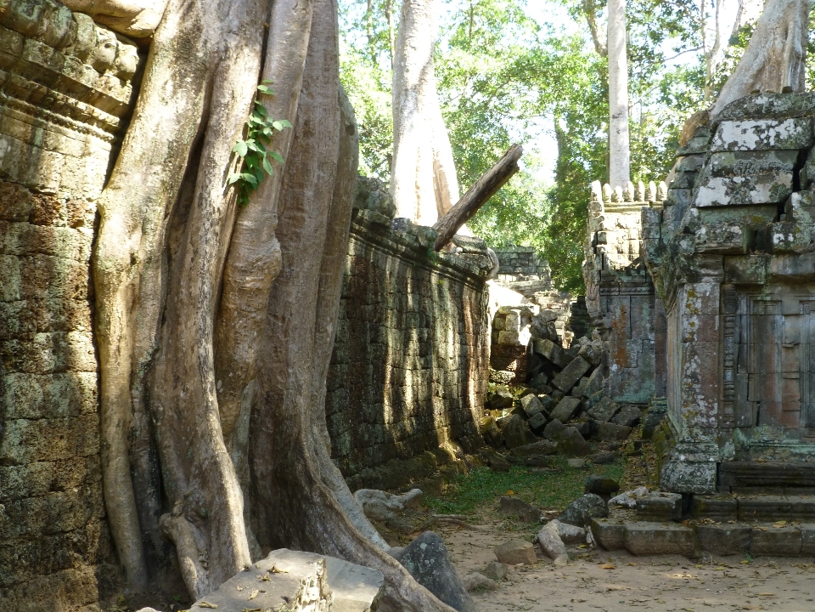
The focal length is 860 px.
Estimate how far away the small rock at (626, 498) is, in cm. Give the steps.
Edges: (609, 505), (648, 489)
Actual span ≈ 31.1 cm
Apparent span = √((648 − 609)² + (505 − 489)²) = 42 px
Distance from the camera = focal length × actual span ÷ apparent span = 860 × 31.1 ÷ 42 = 636.8 cm
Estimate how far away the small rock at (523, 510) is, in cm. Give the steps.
Edges: (500, 501), (539, 518)
Actual span ≈ 34.9 cm
Apparent span = √((539 − 500)² + (518 − 501)²) = 43 px
Distance from the camera = focal length × actual span ÷ apparent span = 860 × 34.9 ÷ 43 = 698.0 cm
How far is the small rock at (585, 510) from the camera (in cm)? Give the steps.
Edges: (558, 520), (605, 501)
Actual span ≈ 36.2 cm
Apparent span = √((605 − 558)² + (520 − 501)²) = 51 px
Distance from the camera = focal length × actual span ÷ apparent span = 860 × 36.2 ÷ 51 = 610.4 cm
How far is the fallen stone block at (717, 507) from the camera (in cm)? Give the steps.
Edges: (690, 507), (737, 508)
Actual span ≈ 31.5 cm
Apparent span = √((737 − 690)² + (508 − 507)²) = 47 px
Distance from the camera = focal length × actual span ÷ apparent span = 860 × 31.5 ÷ 47 = 576.4 cm
